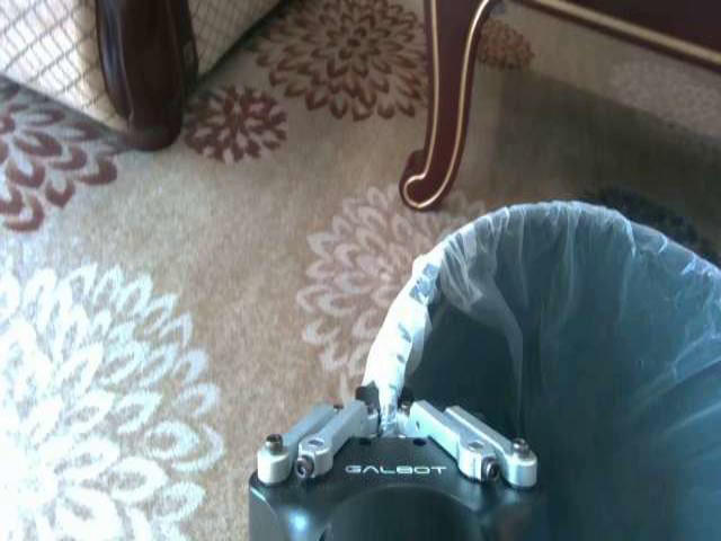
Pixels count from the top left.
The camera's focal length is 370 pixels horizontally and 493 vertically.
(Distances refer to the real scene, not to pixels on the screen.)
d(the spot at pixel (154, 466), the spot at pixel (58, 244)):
346 mm.
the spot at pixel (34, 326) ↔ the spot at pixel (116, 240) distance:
144 mm.
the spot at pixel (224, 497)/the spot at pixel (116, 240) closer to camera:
The spot at pixel (224, 497).
